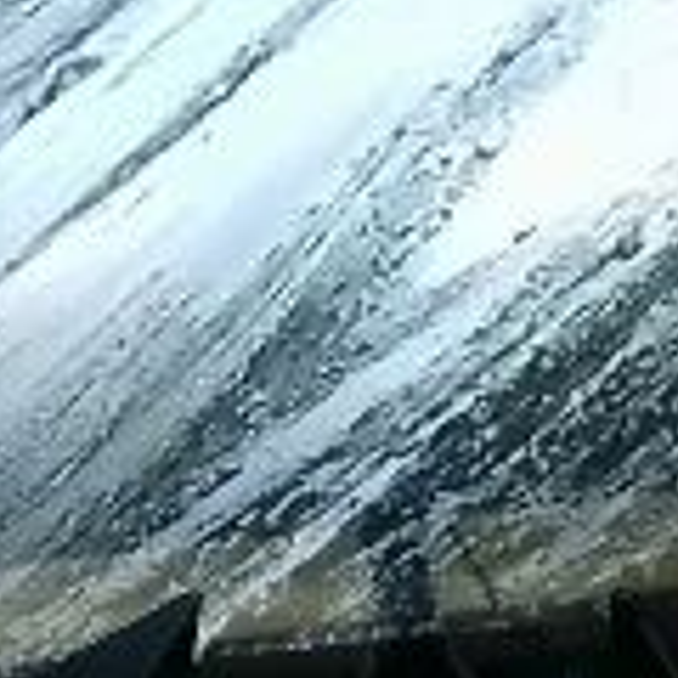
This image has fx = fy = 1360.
Q1. How far is the spot at [358, 144] from me, looking through this camera?
A1. 27.2 centimeters.

Q2. Estimate, in the real 3D scene, the distance from the spot at [336, 104] to the spot at [358, 98].
A2. 0.5 centimeters.

Q3. Estimate depth: the spot at [358, 98].
A3. 27.1 centimeters.

